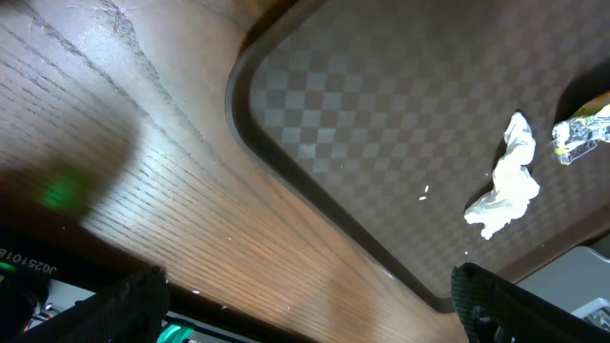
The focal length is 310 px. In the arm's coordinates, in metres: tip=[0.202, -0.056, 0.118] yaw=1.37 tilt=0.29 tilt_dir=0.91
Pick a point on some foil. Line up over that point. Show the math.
Foil: pixel (582, 133)
Spot straight below the gripper: (254, 117)
Gap right in the image ~ 0.284 m
Gap up in the image ~ -0.036 m
Image right, in the arm's axes = (cos(yaw), sin(yaw)) = (cos(1.37), sin(1.37)) = (0.199, 0.980)
Image up, in the arm's axes = (-sin(yaw), cos(yaw)) = (-0.980, 0.199)
Move = gap right * image right + gap up * image up = 0.284 * (0.199, 0.980) + (-0.036) * (-0.980, 0.199) = (0.092, 0.271) m
Target = tip + move = (0.202, -0.056) + (0.092, 0.271) = (0.294, 0.215) m
Length of the move = sqrt(0.092**2 + 0.271**2) = 0.286 m
Already lined up (within 0.02 m)? 0.286 >= 0.02, so no
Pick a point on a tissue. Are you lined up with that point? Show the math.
Tissue: pixel (504, 181)
Spot straight below the gripper: (254, 117)
Gap right in the image ~ 0.213 m
Gap up in the image ~ -0.074 m
Image right, in the arm's axes = (cos(yaw), sin(yaw)) = (cos(1.37), sin(1.37)) = (0.199, 0.980)
Image up, in the arm's axes = (-sin(yaw), cos(yaw)) = (-0.980, 0.199)
Move = gap right * image right + gap up * image up = 0.213 * (0.199, 0.980) + (-0.074) * (-0.980, 0.199) = (0.115, 0.194) m
Target = tip + move = (0.202, -0.056) + (0.115, 0.194) = (0.317, 0.138) m
Length of the move = sqrt(0.115**2 + 0.194**2) = 0.226 m
Lined up (within 0.02 m)? 0.226 >= 0.02, so no
